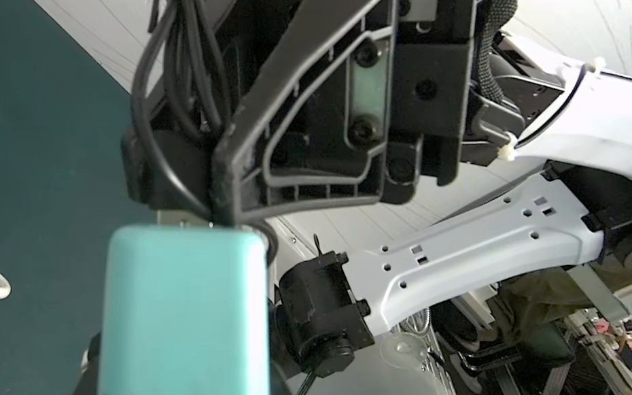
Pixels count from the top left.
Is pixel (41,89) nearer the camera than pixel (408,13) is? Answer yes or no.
No.
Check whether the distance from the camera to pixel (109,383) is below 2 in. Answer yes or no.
No.
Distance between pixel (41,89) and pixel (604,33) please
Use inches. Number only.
28.0
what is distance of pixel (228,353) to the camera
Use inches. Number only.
3.0
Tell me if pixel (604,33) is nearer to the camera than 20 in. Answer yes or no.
No.
